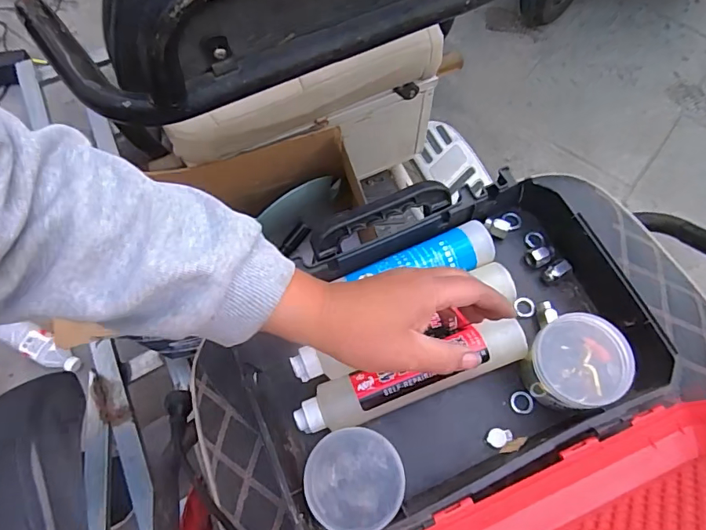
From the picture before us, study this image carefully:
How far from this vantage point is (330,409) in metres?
0.428

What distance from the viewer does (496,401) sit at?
46.1cm

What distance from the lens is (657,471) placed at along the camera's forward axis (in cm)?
38.1

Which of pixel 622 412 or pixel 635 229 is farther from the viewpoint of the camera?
pixel 635 229

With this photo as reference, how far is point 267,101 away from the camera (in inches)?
22.87

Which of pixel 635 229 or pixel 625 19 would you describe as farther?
pixel 625 19

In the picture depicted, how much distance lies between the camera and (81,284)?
25.9 cm

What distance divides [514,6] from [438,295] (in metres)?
1.239

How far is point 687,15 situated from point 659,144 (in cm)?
50.6

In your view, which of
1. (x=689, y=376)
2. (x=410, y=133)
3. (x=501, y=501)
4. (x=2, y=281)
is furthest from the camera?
(x=410, y=133)

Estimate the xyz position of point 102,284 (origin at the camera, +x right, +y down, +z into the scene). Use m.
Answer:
(-0.141, 0.011, 0.265)

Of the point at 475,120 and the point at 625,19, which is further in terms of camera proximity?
the point at 625,19

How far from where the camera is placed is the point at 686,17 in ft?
4.528

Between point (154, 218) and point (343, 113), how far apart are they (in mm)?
444

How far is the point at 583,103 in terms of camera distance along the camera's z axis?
1.248 m

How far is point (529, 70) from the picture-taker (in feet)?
4.244

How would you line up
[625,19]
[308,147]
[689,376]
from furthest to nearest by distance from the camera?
[625,19], [308,147], [689,376]

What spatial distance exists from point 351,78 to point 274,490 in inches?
19.17

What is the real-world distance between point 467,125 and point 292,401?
0.946 m

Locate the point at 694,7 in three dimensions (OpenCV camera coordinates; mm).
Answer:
(1009, -761, 1390)

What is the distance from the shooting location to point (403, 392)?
0.427 m

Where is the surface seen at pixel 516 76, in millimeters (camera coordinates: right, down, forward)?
(445, -513, 1280)

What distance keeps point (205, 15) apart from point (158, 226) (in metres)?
0.175
